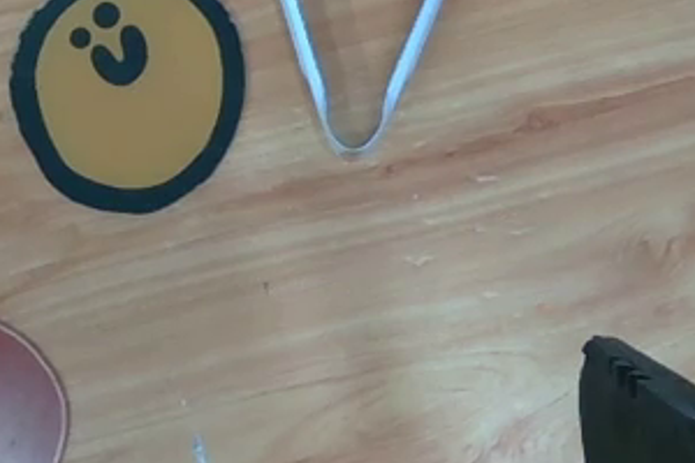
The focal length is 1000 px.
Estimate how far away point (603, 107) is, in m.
0.352
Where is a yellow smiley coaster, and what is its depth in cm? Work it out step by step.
Location: (130, 72)
Endpoints: (27, 138), (238, 32)
Size in pixels = sqrt((238 - 27)^2 + (138 - 32)^2) = 236 px
Actual size: about 8.3 cm
Depth = focal length * actual size / size in pixels = 1000 * 8.3 / 236 = 35.2 cm
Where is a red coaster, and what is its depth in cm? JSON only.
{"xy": [22, 420], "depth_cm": 33.9}
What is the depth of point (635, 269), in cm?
34.6
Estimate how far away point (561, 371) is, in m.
0.342
